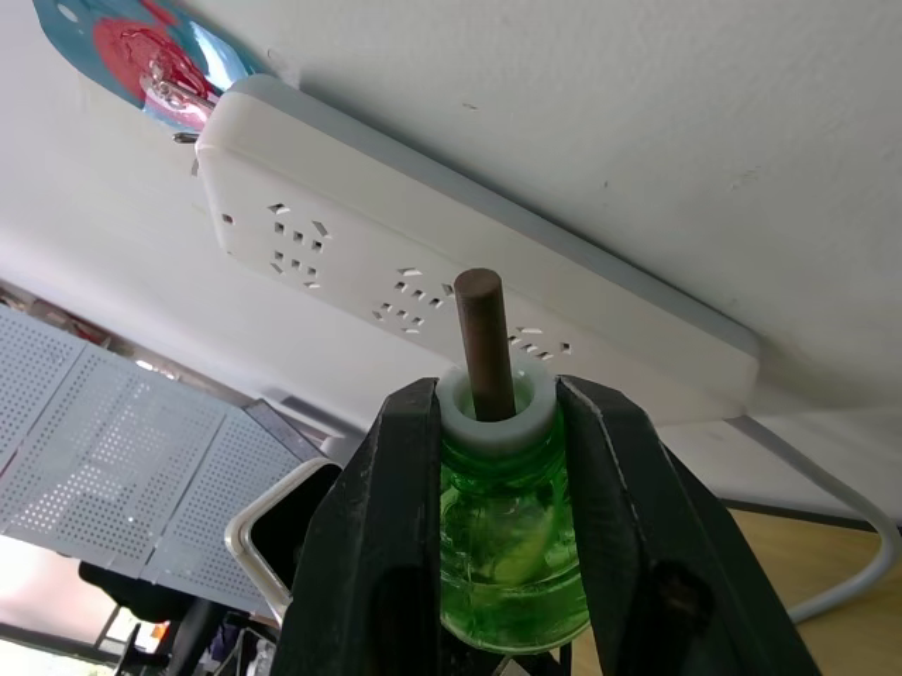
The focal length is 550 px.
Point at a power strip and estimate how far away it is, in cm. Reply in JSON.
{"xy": [324, 204], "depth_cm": 14.3}
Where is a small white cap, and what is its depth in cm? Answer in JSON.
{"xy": [505, 437], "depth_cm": 8.9}
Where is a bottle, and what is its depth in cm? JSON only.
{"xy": [512, 585], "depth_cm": 10.0}
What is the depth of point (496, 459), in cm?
9.1
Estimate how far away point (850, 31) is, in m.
0.084
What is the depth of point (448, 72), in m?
0.124
